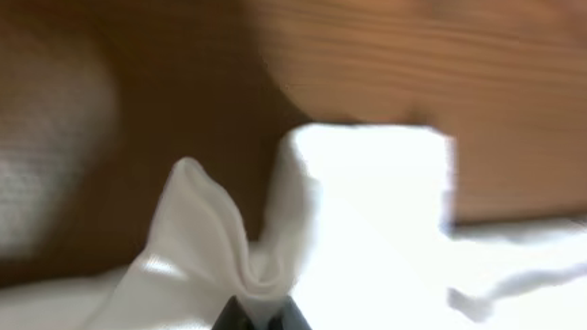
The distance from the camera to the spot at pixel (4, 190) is 12.0 cm.
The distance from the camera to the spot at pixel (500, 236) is 22.8 cm.
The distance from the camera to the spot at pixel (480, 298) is 23.3 cm.
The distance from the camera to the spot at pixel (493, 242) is 22.6 cm.
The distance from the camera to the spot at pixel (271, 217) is 16.4 cm.
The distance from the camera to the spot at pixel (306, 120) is 15.5 cm.
